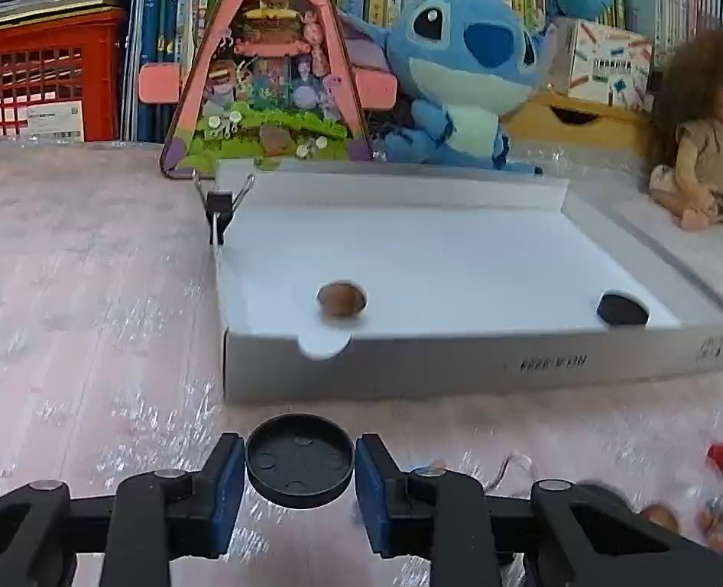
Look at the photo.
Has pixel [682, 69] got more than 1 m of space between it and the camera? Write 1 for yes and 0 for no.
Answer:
0
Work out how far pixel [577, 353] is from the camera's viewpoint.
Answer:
That's 0.256 m.
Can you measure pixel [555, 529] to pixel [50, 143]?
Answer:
Just about 0.569 m.
